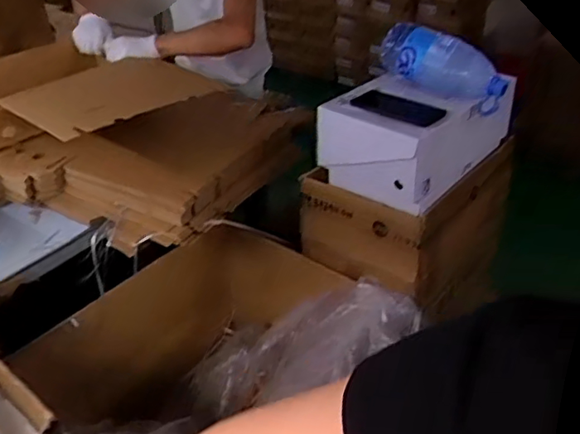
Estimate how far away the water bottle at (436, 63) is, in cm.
107.1
